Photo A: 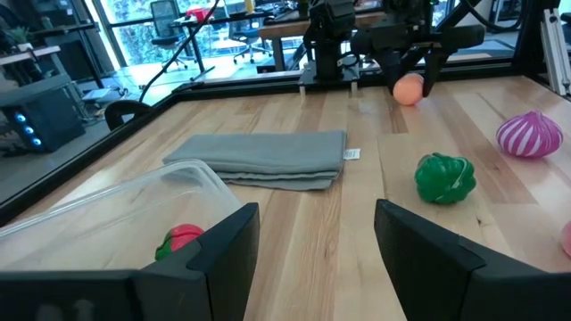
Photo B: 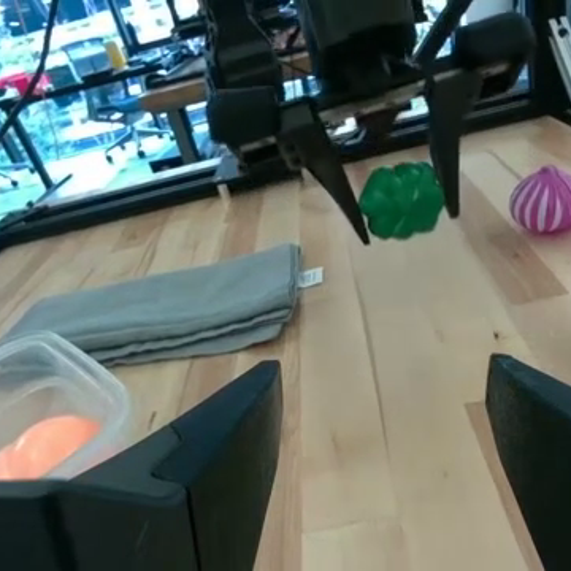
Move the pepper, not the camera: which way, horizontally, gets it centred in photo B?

Left.

